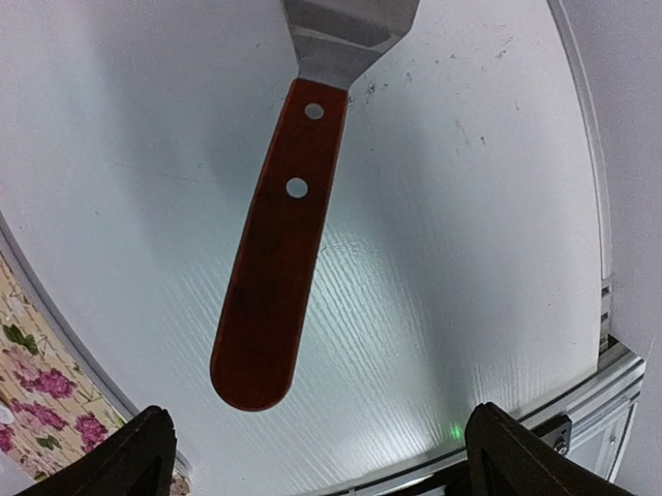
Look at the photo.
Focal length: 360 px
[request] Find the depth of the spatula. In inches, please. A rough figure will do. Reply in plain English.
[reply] It's roughly 6in from the lens.
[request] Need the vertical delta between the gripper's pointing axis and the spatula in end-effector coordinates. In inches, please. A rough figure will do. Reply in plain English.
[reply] Jog 4in up.
